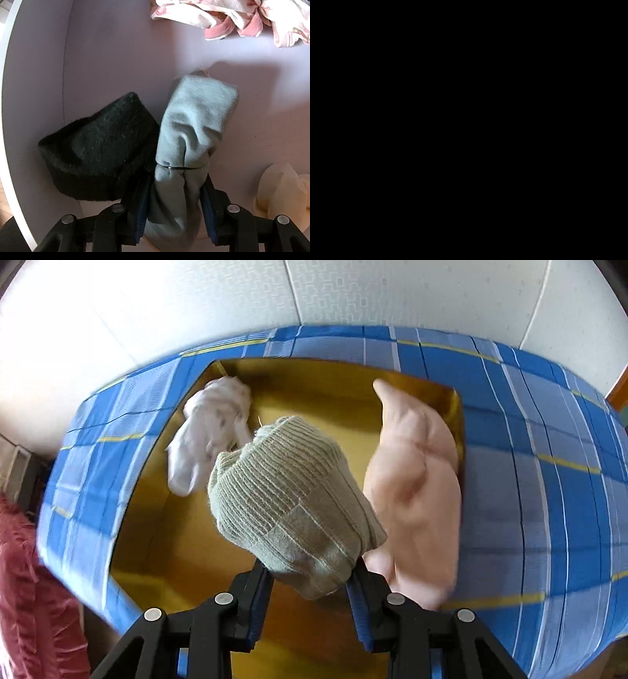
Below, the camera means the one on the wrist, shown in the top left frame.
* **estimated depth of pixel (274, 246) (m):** 0.046
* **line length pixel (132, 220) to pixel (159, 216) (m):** 0.022
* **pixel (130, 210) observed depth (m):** 0.077
